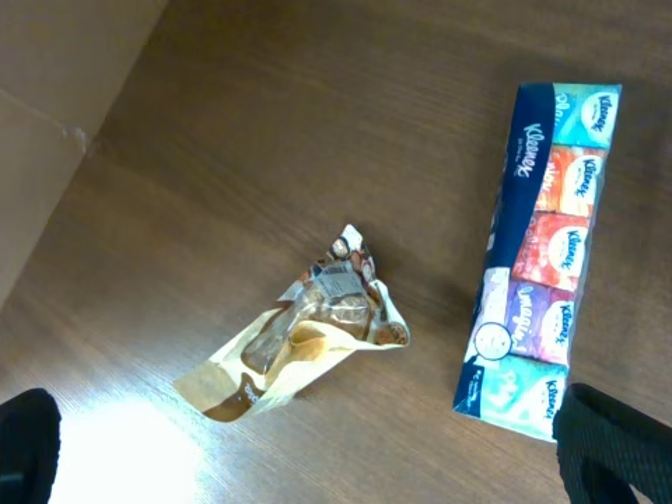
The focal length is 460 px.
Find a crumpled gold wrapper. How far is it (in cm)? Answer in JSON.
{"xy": [308, 329], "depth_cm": 39.3}
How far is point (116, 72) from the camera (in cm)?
56.3
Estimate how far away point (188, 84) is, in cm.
54.4
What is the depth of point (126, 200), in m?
0.538
